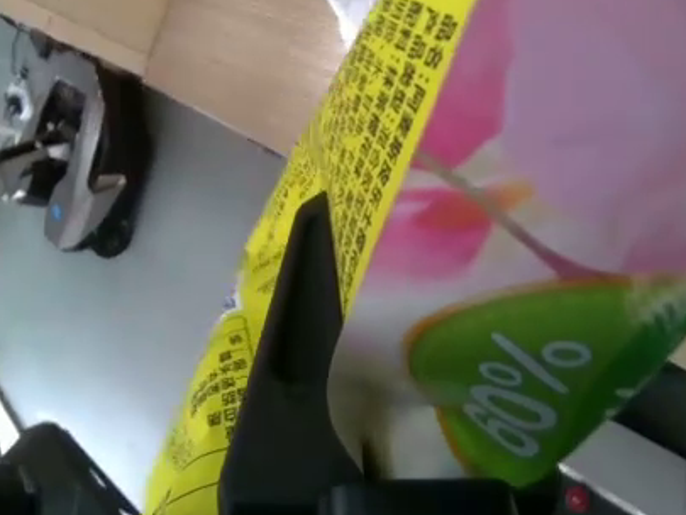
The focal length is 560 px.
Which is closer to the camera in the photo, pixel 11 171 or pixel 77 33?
pixel 77 33

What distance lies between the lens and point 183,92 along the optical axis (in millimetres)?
563

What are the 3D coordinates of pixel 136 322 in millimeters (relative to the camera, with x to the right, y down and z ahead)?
(-664, 210, 1751)

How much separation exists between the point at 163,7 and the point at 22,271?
2.001 meters

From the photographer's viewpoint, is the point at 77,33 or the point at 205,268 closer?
the point at 77,33

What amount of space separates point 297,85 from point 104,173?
4.695ft

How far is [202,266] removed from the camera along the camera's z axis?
161.6 centimetres

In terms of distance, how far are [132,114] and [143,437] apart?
3.373ft

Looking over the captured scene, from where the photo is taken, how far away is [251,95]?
49.9 cm

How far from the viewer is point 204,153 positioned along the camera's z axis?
5.528ft

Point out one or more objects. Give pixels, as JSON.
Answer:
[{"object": "snack bag", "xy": [573, 199]}]

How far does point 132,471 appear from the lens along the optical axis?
165.5cm

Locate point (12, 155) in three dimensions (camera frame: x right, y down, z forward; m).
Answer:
(-1.077, -0.335, 1.731)

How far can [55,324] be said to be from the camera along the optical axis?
2012 millimetres

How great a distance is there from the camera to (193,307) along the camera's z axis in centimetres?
160.8

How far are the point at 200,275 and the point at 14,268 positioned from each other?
116.2 cm

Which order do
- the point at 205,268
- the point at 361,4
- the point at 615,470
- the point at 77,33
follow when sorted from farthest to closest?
the point at 205,268, the point at 615,470, the point at 77,33, the point at 361,4

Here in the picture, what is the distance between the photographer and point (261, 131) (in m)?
0.485
